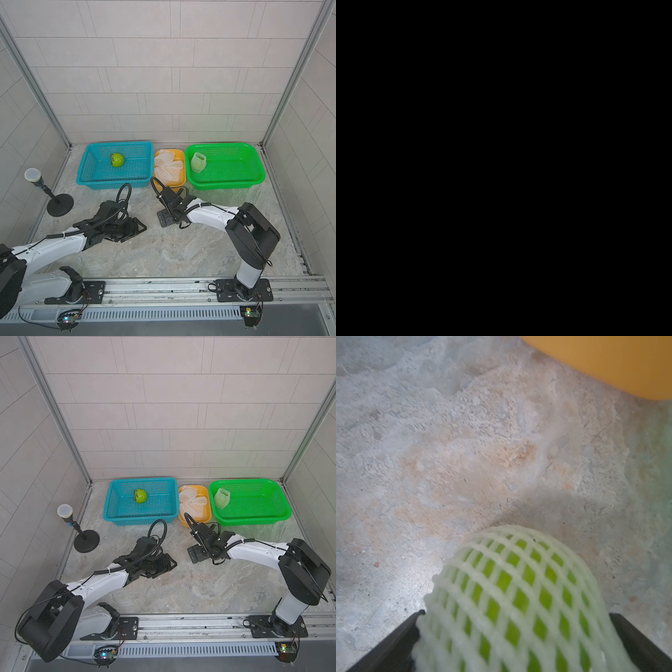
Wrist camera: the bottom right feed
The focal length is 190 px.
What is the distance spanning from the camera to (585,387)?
126mm

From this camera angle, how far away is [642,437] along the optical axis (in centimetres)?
12.4

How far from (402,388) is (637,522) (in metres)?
0.181

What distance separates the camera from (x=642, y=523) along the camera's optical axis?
123mm

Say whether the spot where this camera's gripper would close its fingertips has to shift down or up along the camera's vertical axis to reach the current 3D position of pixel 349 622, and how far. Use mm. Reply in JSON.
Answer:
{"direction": "down", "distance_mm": 23}

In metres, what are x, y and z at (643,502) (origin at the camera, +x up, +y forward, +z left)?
(0.001, 0.123, -0.096)

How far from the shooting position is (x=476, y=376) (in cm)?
13.2

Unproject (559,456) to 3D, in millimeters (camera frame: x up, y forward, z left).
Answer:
(30, 127, -38)

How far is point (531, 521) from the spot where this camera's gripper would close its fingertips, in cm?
5.8

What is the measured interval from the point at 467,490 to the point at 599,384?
11.0 centimetres

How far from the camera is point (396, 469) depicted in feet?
0.444

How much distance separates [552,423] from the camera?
0.420ft

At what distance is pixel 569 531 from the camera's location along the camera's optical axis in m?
0.126

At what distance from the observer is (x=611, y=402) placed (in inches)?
4.92

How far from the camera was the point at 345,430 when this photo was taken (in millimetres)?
138

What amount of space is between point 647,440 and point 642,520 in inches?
2.01

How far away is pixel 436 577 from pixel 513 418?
114 millimetres

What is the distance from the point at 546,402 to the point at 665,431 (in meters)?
0.082

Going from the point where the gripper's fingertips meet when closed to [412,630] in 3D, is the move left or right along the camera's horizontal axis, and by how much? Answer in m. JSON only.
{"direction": "left", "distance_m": 0.046}

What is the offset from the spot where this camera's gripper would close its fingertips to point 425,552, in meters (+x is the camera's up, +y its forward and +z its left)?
(0.024, 0.041, 0.060)

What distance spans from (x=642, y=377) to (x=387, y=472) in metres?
0.162

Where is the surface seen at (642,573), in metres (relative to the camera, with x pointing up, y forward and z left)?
(-0.045, 0.122, -0.096)
